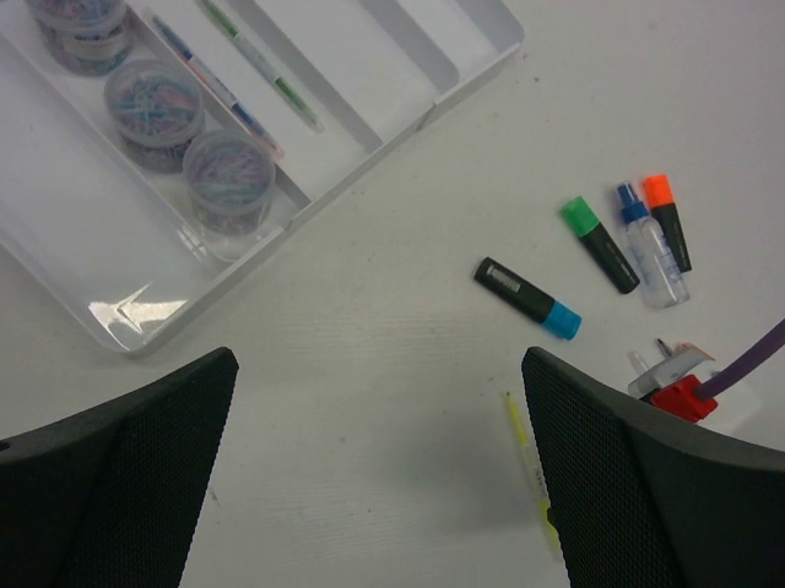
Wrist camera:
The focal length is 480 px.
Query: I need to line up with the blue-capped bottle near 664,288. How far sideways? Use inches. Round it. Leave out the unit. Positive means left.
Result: -10
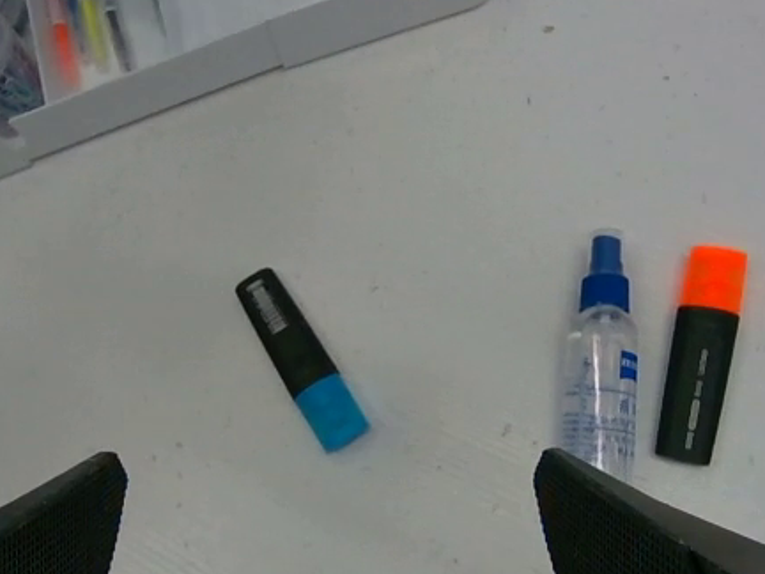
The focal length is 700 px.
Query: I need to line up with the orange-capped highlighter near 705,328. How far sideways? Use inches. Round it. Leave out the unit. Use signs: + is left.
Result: -7
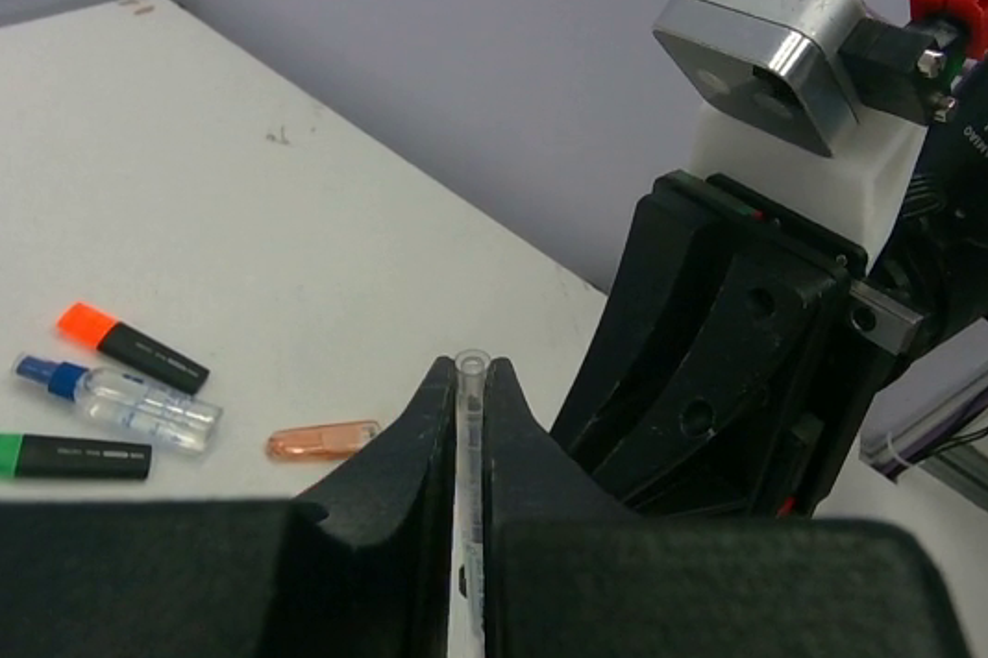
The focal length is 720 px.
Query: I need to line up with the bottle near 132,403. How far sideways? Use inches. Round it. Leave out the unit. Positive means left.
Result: 9
